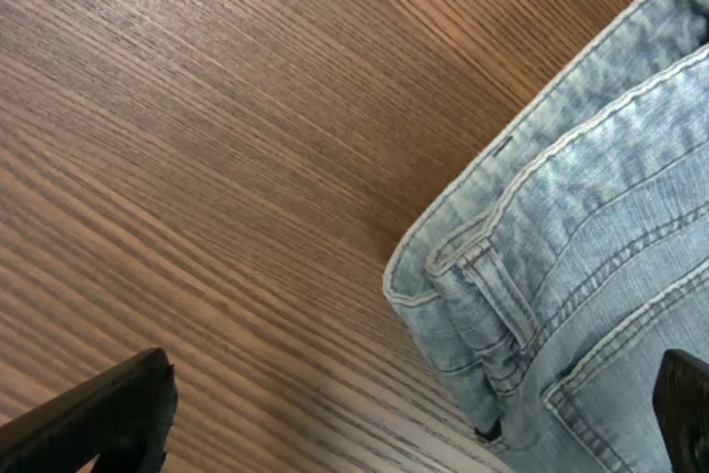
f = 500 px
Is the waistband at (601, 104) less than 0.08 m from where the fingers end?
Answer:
No
